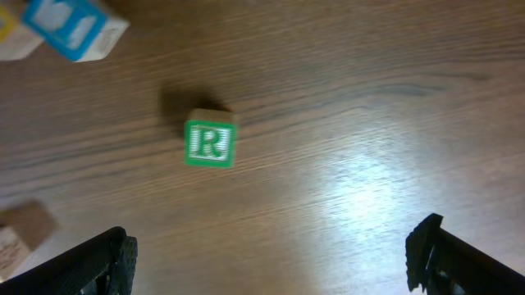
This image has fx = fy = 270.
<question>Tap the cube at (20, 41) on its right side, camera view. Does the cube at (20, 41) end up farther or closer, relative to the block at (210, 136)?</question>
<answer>farther</answer>
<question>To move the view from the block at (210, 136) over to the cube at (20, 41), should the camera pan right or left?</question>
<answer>left</answer>
